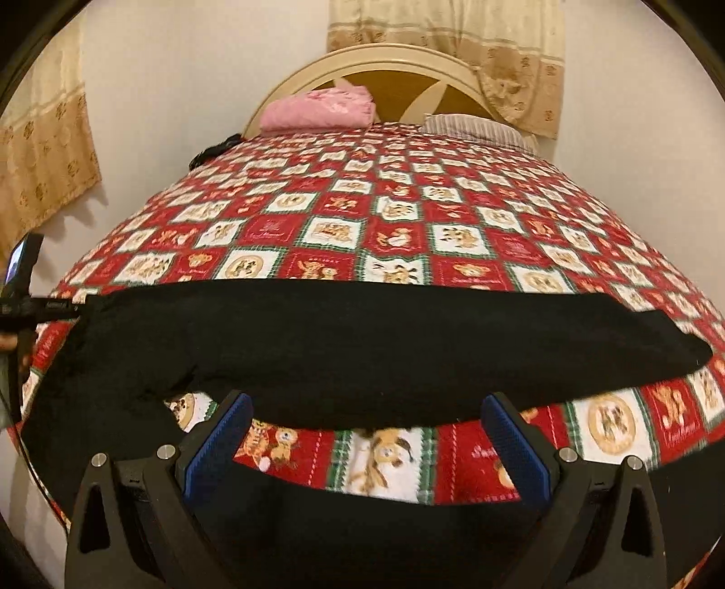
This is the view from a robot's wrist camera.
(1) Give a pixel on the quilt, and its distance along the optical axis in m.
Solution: (453,462), 0.150 metres
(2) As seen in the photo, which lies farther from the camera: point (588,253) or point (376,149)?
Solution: Point (376,149) is farther.
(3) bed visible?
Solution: yep
